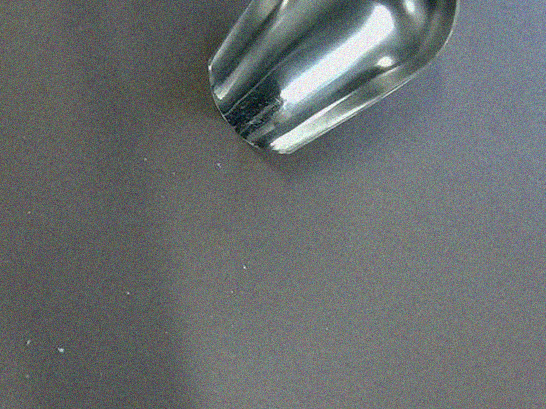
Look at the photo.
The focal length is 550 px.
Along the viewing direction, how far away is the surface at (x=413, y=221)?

13.1 in.

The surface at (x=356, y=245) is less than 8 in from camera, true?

No.

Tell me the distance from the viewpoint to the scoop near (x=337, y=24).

11.8 in.

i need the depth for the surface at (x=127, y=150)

12.7 in.

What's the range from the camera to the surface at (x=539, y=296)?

13.3 in.

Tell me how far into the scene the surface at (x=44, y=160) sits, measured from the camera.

12.6 in.

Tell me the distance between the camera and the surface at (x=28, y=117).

12.5 in.

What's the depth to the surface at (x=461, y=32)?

13.0 in.

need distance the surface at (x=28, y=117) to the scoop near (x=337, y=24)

7.4 in.

